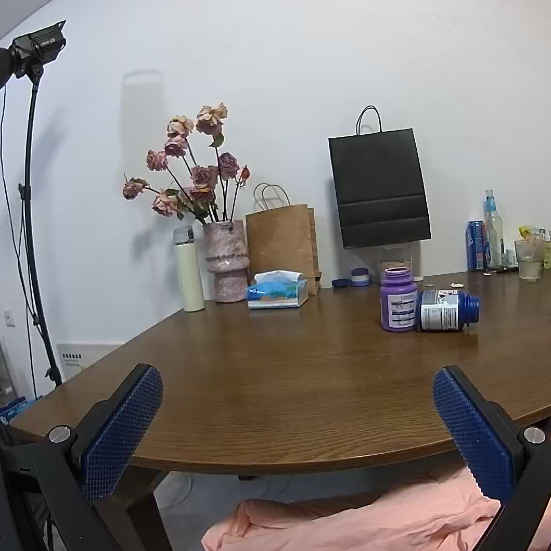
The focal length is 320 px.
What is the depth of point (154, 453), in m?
0.239
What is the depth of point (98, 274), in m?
1.055
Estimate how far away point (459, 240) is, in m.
0.964
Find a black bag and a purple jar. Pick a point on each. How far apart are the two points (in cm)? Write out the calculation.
Black bag: at (377, 178), depth ≈ 83.9 cm
Purple jar: at (398, 291), depth ≈ 48.9 cm
Offset across the image ≈ 29.6 cm
Depth offset = 83.9 − 48.9 = 35.0 cm
Distance = √(offset across the image² + depth offset²) = √(29.6² + 35.0²) = 45.8 cm
